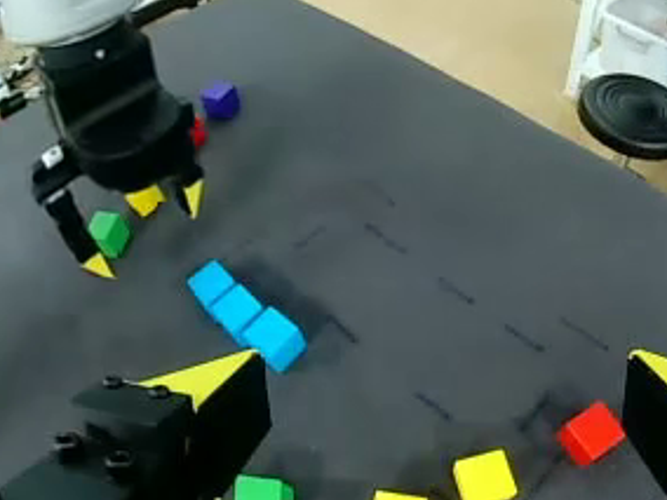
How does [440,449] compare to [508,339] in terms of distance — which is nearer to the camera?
[440,449]

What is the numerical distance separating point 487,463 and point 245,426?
21.6 centimetres

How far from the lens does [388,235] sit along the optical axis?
421 millimetres

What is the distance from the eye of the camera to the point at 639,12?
124.3 centimetres

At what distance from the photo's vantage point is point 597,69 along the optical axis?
1.438m

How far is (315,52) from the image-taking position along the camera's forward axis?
0.612 metres

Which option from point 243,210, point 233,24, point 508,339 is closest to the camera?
point 508,339

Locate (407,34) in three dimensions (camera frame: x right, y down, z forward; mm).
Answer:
(289, -921, 1968)

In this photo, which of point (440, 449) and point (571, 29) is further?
point (571, 29)

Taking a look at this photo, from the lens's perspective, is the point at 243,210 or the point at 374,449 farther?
the point at 243,210

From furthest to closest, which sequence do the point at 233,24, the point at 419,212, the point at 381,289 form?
the point at 233,24 → the point at 419,212 → the point at 381,289

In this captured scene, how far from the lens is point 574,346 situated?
1.094ft

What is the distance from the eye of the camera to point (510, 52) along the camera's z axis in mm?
1802

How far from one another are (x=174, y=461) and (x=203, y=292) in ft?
1.021

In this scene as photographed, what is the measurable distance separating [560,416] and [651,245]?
0.183 m

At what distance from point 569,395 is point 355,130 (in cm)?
33.4

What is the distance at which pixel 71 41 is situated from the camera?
22.8 centimetres

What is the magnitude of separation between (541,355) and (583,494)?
109 millimetres

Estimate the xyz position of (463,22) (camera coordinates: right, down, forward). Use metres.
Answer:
(0.543, -1.005, 1.970)

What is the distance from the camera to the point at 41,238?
1.585 ft

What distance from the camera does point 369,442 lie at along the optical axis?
32.1cm

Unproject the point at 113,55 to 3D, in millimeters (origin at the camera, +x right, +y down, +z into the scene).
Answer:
(-135, -105, 256)

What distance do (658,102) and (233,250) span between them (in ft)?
3.660
